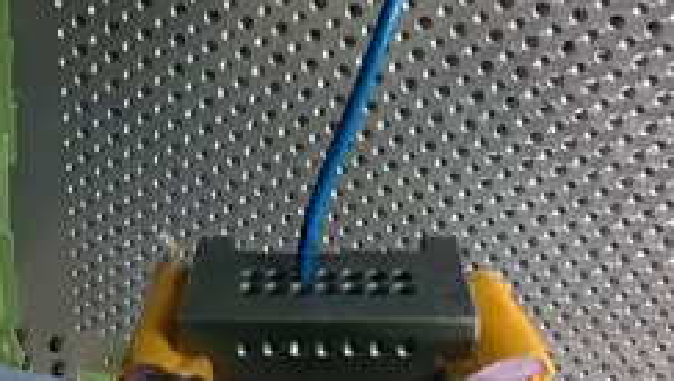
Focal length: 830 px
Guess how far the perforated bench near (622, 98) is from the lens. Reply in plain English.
Roughly 48.0 cm from the viewpoint.
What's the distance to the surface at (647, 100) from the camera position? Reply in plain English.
Estimated at 47.8 cm.
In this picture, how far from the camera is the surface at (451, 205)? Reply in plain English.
It's about 54.0 cm away.
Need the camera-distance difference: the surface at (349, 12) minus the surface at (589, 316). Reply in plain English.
Depth difference is -11.3 cm.
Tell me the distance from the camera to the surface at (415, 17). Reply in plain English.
46.4 cm or so.
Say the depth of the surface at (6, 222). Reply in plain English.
Maybe 59.7 cm.
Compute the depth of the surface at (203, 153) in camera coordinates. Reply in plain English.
Roughly 54.1 cm from the viewpoint.
